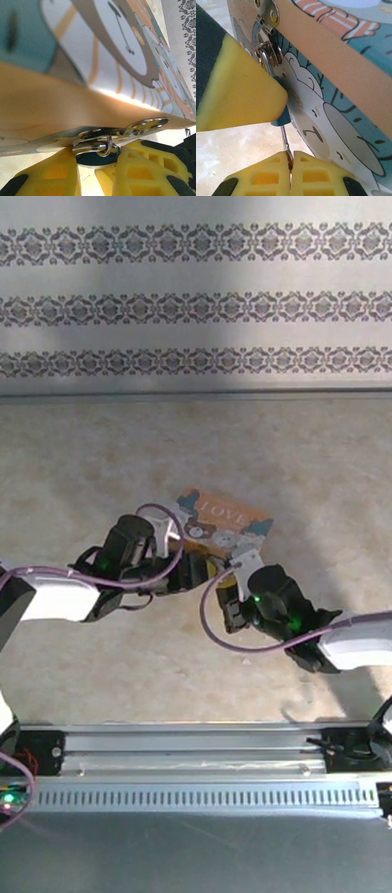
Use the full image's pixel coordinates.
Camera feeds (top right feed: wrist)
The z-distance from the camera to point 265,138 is 14 centimetres.
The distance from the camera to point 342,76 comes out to 5 centimetres.
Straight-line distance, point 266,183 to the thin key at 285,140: 3 centimetres.
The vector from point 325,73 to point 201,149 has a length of 14 centimetres.
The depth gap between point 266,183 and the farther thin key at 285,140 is 2 centimetres.
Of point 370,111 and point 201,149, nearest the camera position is point 370,111.
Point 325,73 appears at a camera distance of 5 centimetres.
